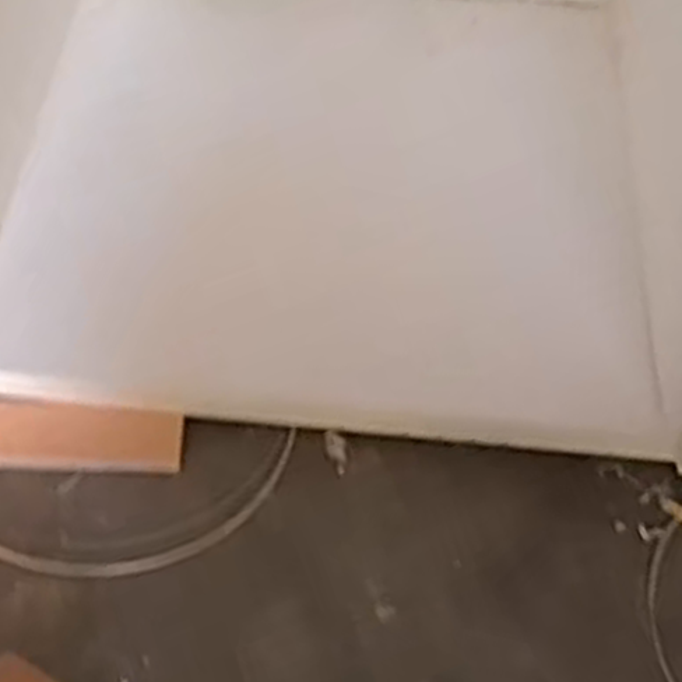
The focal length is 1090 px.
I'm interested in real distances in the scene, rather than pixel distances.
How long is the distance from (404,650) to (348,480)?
5.29 inches

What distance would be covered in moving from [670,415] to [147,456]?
412 millimetres

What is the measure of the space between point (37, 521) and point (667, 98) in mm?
676

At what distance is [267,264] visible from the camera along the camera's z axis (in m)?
0.929

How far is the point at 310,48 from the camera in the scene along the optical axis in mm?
985

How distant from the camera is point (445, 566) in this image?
2.836ft

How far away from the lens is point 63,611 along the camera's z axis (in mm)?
828

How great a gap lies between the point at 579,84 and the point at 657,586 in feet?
1.527

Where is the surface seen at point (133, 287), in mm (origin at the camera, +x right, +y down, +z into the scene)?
(-178, -48, 929)

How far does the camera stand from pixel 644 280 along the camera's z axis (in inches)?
35.84

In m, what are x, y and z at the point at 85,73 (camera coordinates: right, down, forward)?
(-0.243, -0.255, 1.007)

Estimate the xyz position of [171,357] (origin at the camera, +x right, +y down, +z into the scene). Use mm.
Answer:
(-143, 11, 919)

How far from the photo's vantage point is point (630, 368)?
88.1 centimetres

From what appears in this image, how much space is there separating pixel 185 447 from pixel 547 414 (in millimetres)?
293

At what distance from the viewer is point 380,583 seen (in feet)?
2.802

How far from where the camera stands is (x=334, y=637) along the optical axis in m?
0.835

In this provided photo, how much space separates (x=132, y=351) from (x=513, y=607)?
36.3 cm

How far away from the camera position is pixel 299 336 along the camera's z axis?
0.921 meters
